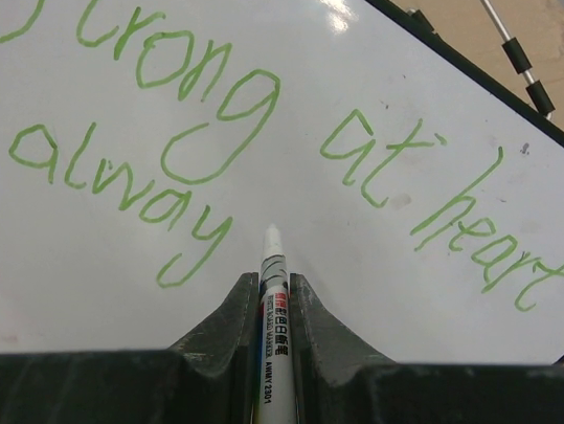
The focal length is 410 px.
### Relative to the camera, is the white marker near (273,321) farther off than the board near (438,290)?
No

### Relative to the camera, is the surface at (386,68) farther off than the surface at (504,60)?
No

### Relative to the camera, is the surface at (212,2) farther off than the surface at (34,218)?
No

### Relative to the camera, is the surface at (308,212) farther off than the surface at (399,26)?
Yes

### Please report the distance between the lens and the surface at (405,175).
206 mm

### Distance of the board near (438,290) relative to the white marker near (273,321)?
145 mm

